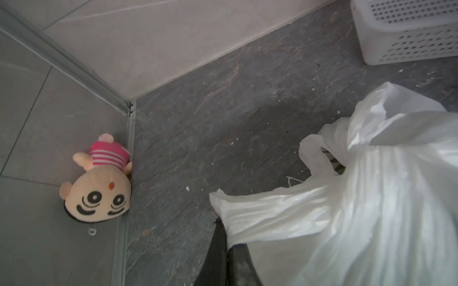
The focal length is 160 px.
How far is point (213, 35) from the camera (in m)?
0.454
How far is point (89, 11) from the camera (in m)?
0.352
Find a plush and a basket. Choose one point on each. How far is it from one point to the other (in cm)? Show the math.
Plush: at (96, 199), depth ≈ 31.7 cm
Basket: at (404, 30), depth ≈ 23.0 cm
Gap in the image plane ≈ 57.9 cm
Depth gap = 31.7 - 23.0 = 8.7 cm
Distance = √(gap in the image plane² + depth gap²) = √(57.9² + 8.7²) = 58.5 cm
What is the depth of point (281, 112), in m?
0.345
